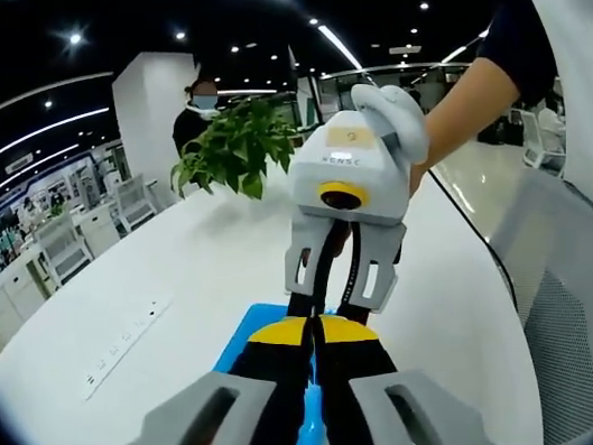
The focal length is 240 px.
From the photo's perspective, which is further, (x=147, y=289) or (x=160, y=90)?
(x=160, y=90)

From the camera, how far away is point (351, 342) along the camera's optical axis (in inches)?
3.18

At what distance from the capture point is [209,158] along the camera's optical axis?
601 millimetres

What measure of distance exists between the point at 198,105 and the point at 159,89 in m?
2.086

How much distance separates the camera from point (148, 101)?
2424mm

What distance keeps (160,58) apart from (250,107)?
3.311 m

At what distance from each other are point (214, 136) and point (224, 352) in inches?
22.32

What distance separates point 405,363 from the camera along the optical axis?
20.9cm

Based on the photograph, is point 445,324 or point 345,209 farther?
point 445,324

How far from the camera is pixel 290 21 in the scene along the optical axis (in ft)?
9.327

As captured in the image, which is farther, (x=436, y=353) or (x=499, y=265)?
(x=499, y=265)

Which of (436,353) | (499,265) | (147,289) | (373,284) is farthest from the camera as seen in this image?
(147,289)

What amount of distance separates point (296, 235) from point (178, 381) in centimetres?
26.7

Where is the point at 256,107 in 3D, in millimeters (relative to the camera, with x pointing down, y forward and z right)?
(-332, 622, -121)

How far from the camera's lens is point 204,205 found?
0.938 meters

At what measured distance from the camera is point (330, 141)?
11.5cm

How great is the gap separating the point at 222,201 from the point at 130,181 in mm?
2116

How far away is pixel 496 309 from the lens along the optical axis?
21.3 centimetres

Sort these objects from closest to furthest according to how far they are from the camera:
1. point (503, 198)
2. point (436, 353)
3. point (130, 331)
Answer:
point (436, 353), point (130, 331), point (503, 198)

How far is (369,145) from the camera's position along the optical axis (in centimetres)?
11.0

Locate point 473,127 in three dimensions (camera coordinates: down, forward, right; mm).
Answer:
(-97, 179, 182)

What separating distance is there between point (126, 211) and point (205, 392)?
288.2 cm

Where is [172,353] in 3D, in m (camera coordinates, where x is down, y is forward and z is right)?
(0.200, 0.282, -0.190)
